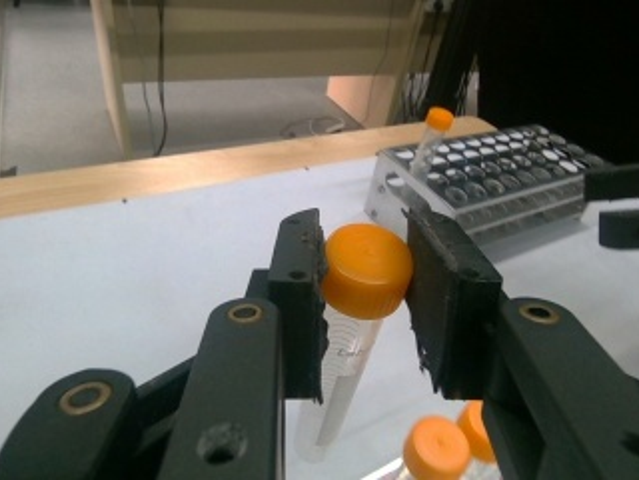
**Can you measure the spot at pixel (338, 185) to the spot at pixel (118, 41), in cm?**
Approximately 121.3 cm.

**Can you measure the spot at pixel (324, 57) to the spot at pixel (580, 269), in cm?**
Approximately 144.6 cm.

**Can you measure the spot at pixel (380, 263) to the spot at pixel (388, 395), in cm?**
Approximately 22.2 cm.

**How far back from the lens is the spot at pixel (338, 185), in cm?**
Depth: 48.8 cm.

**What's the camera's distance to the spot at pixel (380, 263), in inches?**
Estimated at 3.9 in.

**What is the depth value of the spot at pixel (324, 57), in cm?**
165.6 cm or so.

